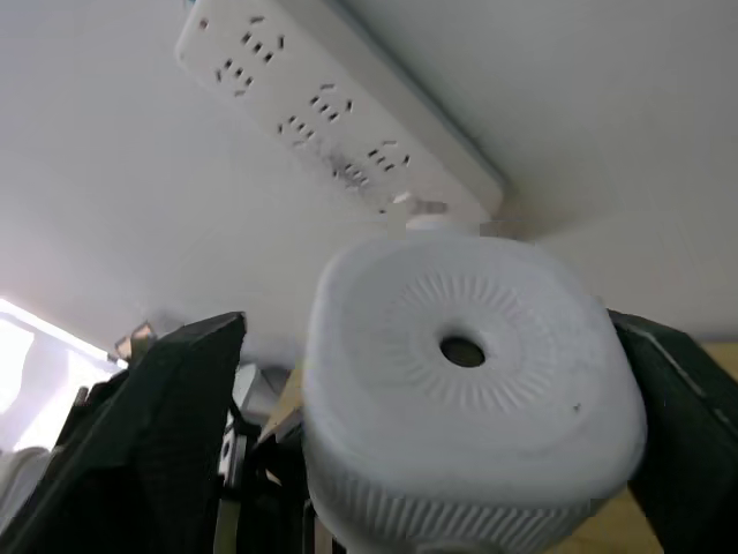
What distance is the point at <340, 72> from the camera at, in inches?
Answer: The point at <340, 72> is at a depth of 8.2 inches.
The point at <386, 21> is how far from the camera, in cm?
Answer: The distance from the camera to the point at <386, 21> is 21.2 centimetres.
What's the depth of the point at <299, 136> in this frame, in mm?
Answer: In camera coordinates, the point at <299, 136> has a depth of 246 millimetres.
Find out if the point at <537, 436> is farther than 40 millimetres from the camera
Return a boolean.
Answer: True
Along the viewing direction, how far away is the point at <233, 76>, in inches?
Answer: The estimated depth of the point at <233, 76> from the camera is 8.9 inches.
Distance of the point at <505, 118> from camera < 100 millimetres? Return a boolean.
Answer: False
